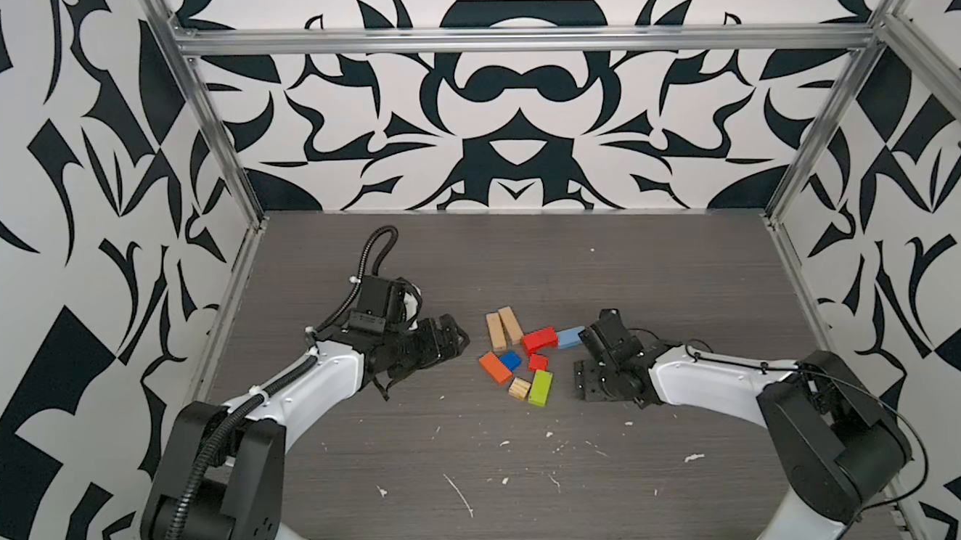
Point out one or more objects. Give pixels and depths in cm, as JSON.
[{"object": "orange wood block", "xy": [488, 361], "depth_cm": 99.5}, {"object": "lime green wood block", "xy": [541, 382], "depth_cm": 95.6}, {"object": "red arch wood block", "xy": [541, 339], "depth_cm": 99.9}]
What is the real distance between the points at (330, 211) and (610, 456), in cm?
81.3
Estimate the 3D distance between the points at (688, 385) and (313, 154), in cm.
88.1
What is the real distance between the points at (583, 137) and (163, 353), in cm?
88.6
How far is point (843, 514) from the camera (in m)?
0.477
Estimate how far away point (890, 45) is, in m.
0.890
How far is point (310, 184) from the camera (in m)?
1.224
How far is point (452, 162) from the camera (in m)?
1.181
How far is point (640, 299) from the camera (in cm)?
110.5
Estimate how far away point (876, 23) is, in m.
0.927
